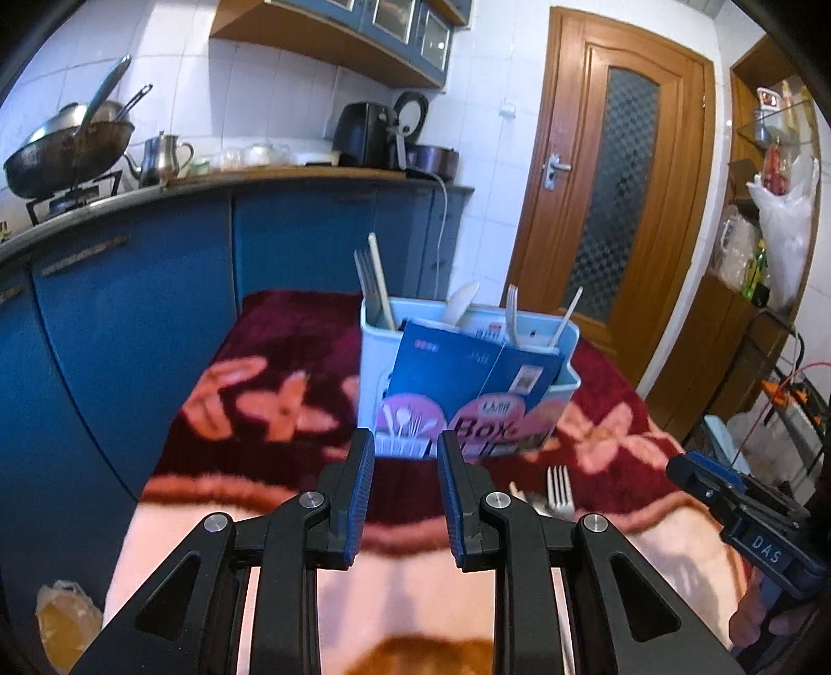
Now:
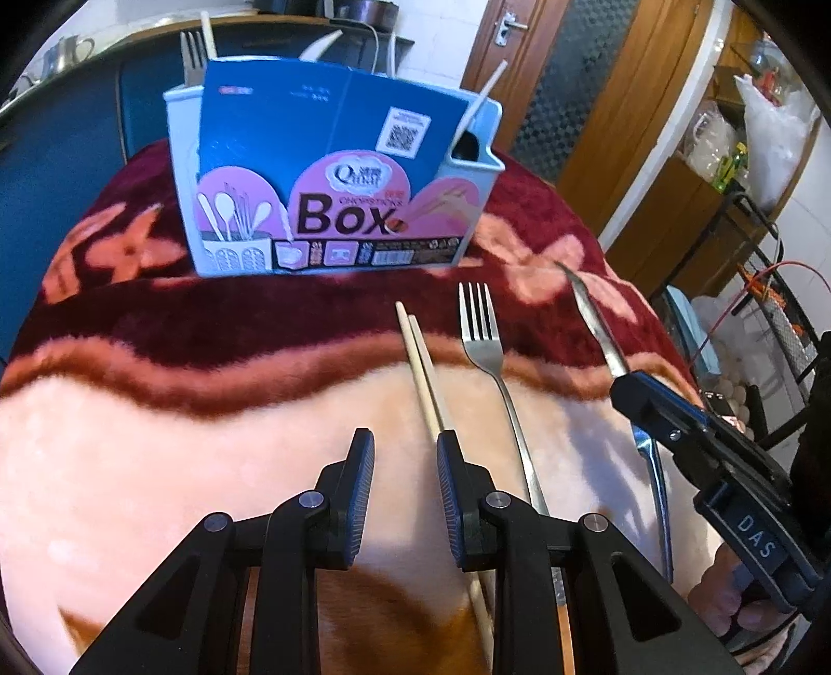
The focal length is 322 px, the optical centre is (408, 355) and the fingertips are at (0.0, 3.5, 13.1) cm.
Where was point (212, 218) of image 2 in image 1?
[390, 421]
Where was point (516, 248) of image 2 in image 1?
[582, 424]
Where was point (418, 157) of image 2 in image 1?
[532, 392]
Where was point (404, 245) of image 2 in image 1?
[514, 442]
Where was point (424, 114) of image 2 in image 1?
[540, 366]
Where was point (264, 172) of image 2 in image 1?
[436, 400]
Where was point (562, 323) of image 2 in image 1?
[614, 484]
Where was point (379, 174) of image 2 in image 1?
[509, 405]
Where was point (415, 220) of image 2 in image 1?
[523, 427]
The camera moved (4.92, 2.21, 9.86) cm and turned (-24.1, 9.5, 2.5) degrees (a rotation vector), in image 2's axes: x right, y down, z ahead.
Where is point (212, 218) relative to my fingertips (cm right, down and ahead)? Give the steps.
Match in image 1: (390, 421)
Lens distortion: too large to triangulate
Depth ≈ 13.4 cm
Right of the camera ≈ -10.3 cm
Down from the camera ≈ -7.1 cm
Offset = (right, down, depth) − fingertips = (-10.3, -7.1, 13.4) − (0.0, 3.5, 13.1) = (-10.3, -10.6, 0.3) cm
If I closed now, would that point be between the fingertips? no
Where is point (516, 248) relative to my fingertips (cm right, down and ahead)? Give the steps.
Match in image 1: (582, 424)
Lens distortion: too large to triangulate
Depth ≈ 27.9 cm
Right of the camera ≈ 10.2 cm
Down from the camera ≈ -10.0 cm
Offset = (right, down, depth) − fingertips = (10.2, -10.0, 27.9) − (0.0, 3.5, 13.1) = (10.2, -13.5, 14.8) cm
If I closed now, would that point be between the fingertips? no
